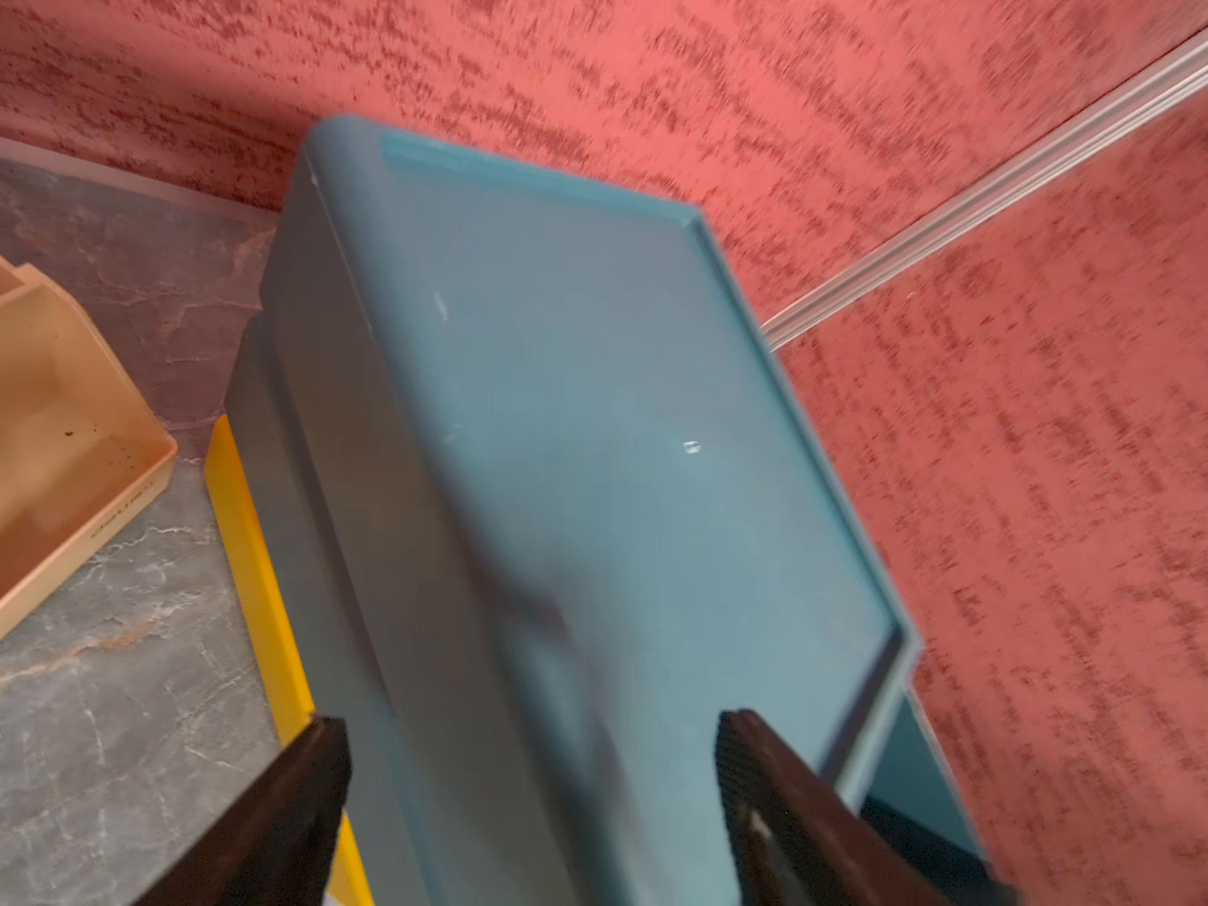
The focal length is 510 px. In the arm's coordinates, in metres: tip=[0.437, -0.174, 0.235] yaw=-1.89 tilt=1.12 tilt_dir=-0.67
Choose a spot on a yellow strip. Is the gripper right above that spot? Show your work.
Yellow strip: at (289, 696)
Where the gripper would land: (518, 738)
Offset right in the picture ≈ -0.009 m
Offset up in the picture ≈ 0.021 m
Picture right, in the arm's axes = (cos(yaw), sin(yaw)) = (cos(-1.89), sin(-1.89)) = (-0.314, -0.949)
Picture up, in the arm's axes = (-sin(yaw), cos(yaw)) = (0.949, -0.314)
Move = offset right * picture right + offset up * picture up = -0.009 * (-0.314, -0.949) + 0.021 * (0.949, -0.314) = (0.023, 0.002) m
New position = tip + move = (0.437, -0.174) + (0.023, 0.002) = (0.460, -0.172) m
Distance to move = sqrt(0.023^2 + 0.002^2) = 0.023 m
Lined up (within 0.02 m)? 0.023 >= 0.02, so no
